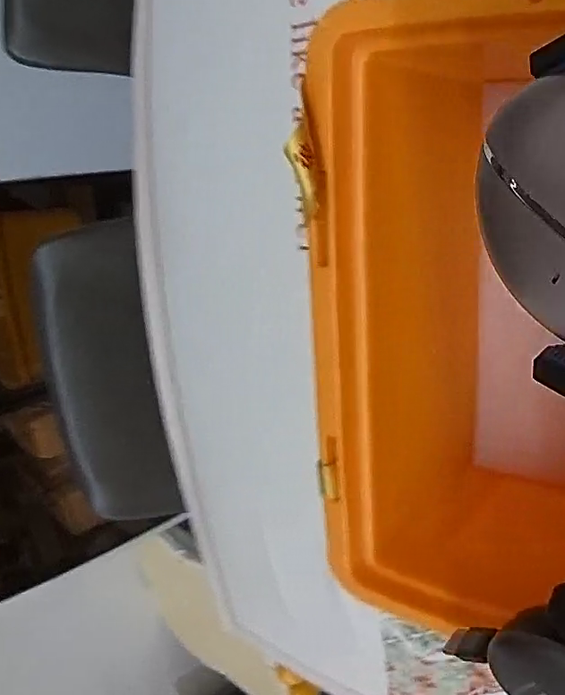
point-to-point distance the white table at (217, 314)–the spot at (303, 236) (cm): 14.7
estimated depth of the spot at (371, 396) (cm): 25.4
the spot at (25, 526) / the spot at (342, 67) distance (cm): 134.4
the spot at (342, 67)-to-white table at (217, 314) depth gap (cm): 33.9
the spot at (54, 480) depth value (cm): 124.8
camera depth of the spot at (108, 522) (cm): 131.2
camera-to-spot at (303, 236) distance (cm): 42.7
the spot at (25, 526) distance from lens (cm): 121.5
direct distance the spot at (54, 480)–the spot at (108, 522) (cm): 17.1
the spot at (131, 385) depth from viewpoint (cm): 65.3
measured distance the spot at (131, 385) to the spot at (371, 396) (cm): 45.8
